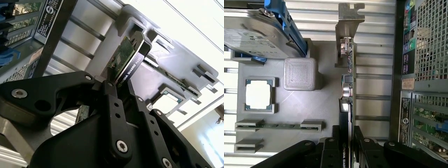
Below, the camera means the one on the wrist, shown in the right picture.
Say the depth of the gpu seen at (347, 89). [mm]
158 mm

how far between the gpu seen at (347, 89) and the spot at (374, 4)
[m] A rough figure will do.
0.19 m

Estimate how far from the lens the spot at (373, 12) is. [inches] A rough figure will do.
10 in

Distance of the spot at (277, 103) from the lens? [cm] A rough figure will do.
25 cm

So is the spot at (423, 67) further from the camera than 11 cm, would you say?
yes

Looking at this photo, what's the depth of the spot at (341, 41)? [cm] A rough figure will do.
18 cm

